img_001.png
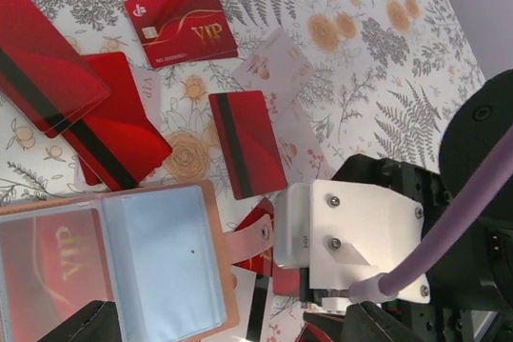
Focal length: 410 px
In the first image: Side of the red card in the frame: left.
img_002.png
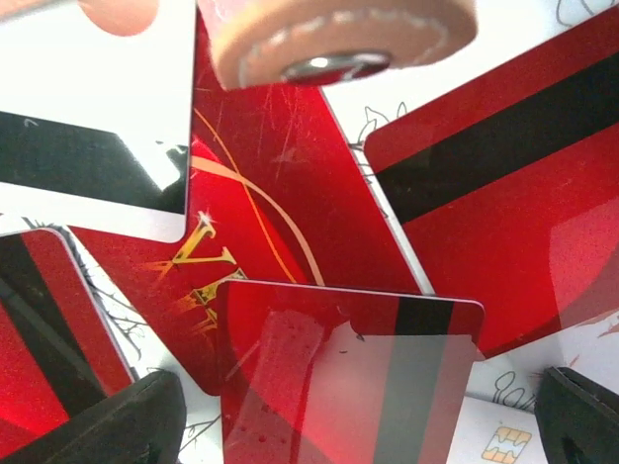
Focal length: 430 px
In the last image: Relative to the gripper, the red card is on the right.
